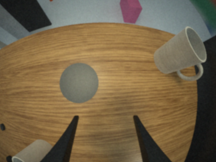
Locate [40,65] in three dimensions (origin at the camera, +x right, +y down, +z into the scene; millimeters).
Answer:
(-166, -41, 184)

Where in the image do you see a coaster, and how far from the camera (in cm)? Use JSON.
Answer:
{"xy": [79, 82], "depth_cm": 18.3}

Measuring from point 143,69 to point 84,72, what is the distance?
0.441 ft

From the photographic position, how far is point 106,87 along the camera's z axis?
7.51 inches

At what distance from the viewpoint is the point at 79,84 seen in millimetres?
183

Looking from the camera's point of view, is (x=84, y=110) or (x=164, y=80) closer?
(x=84, y=110)

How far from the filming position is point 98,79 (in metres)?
0.192

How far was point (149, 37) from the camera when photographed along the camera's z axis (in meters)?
0.218

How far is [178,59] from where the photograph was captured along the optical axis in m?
0.134

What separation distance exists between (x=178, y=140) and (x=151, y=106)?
0.586 feet

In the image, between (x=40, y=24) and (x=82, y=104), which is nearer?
(x=82, y=104)

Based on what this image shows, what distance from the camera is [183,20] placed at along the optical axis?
1.458m

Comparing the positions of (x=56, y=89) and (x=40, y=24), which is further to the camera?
(x=40, y=24)

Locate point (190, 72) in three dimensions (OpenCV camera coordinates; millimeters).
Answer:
(277, -33, 221)

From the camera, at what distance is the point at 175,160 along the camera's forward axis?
0.585 ft

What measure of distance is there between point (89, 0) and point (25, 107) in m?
1.952

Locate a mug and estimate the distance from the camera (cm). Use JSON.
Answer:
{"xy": [181, 54], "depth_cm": 12.1}

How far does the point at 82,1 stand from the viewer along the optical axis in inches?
48.75

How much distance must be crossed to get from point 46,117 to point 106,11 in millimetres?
1654
